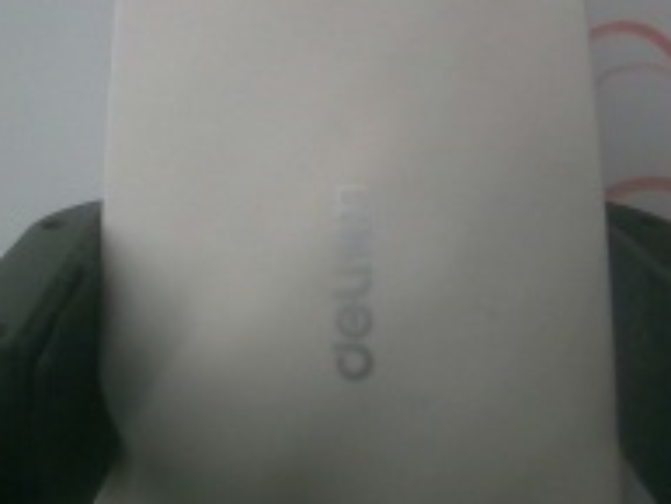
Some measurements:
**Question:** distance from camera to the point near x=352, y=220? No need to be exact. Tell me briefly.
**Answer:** It's about 9 cm away.

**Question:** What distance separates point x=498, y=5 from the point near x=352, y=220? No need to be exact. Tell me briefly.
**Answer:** Close to 3 cm.

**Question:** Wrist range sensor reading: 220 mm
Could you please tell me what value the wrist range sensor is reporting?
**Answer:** The wrist range sensor is reporting 220 mm.

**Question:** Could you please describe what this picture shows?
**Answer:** A blurry, close-up view shows a pale, flat-faced object with grey "deli" lettering running sideways, between two dark gripper fingers, with a light background and some red curved lines at the right.

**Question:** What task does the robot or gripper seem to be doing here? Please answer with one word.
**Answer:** Grasping

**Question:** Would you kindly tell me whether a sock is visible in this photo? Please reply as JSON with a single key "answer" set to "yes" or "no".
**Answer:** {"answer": "no"}

